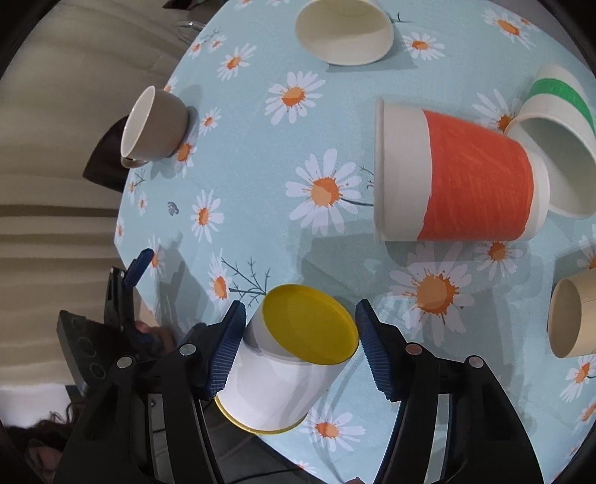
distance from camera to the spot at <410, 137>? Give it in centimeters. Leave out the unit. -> 7.3
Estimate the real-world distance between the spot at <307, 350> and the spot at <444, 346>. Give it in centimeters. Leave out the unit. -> 10.2
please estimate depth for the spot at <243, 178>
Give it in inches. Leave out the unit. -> 7.9
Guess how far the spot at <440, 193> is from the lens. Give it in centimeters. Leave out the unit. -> 7.5
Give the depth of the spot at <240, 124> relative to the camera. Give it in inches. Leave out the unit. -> 8.0
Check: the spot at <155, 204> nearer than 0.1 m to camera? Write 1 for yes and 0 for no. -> 0
